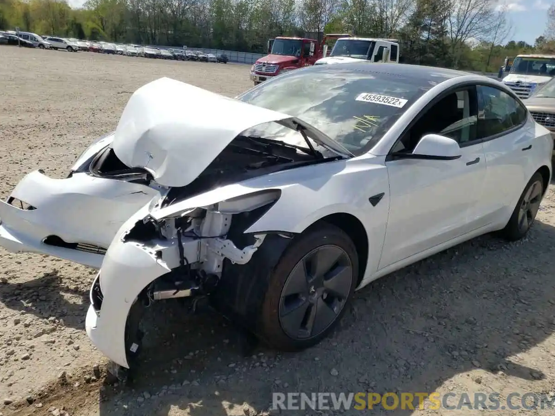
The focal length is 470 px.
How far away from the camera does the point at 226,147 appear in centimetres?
281

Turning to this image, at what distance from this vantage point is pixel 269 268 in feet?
8.01

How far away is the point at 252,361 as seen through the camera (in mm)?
2753

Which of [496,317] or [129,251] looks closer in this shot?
[129,251]

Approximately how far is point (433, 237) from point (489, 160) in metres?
0.88

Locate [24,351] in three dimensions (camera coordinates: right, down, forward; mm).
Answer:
(-1476, 838, 2734)

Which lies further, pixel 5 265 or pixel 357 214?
pixel 5 265

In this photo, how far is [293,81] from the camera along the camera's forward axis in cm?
408

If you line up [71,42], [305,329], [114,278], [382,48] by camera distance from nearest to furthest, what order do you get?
[114,278] < [305,329] < [382,48] < [71,42]

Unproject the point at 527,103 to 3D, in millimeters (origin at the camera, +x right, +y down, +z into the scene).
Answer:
(4475, -1878, 8298)

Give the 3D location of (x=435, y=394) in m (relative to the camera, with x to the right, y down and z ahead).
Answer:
(0.89, 1.05, 2.62)

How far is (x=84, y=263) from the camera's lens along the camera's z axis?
3.02 meters

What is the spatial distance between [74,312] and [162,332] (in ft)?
2.16

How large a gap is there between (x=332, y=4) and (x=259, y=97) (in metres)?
71.0

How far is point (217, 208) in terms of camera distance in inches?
93.7

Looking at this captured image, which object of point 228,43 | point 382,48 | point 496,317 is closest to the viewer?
point 496,317

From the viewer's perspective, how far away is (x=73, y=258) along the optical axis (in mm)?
3065

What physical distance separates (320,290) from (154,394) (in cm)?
107

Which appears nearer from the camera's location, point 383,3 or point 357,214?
point 357,214

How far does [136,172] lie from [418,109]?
201 cm

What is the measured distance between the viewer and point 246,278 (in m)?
2.47

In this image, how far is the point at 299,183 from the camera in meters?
2.58

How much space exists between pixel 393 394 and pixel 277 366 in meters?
0.67
